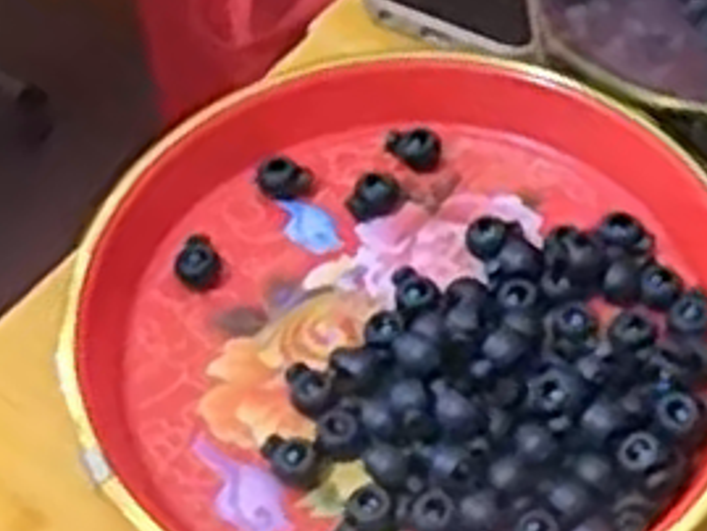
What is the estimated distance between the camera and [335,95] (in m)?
0.559

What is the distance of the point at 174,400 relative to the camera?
50.9 cm

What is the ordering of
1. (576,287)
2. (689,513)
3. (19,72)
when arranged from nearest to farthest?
1. (689,513)
2. (576,287)
3. (19,72)

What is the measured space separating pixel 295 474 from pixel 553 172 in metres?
0.150

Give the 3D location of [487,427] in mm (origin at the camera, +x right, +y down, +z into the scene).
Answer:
(41, 49, 480)

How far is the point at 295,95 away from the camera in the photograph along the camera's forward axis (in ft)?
1.821

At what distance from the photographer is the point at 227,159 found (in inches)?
21.68

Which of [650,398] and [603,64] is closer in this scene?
[650,398]

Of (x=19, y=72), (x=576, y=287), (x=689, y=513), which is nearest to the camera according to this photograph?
(x=689, y=513)

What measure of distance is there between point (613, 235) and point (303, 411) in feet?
0.394

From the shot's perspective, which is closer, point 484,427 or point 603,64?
point 484,427

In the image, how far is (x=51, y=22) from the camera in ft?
3.576

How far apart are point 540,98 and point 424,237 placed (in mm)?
67

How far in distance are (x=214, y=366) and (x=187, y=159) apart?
0.077m

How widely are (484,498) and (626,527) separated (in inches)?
1.67

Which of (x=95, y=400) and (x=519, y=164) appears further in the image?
(x=519, y=164)

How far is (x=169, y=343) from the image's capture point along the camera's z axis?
20.52 inches

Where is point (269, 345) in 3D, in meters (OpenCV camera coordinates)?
(-0.028, 0.026, 0.517)

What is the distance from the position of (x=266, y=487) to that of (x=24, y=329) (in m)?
0.099

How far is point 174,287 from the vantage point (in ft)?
1.746

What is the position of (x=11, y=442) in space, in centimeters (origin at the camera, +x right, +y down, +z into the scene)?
(-10.8, 5.6, 49.5)

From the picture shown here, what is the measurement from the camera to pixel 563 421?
47.6cm

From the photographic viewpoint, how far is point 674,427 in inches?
18.68
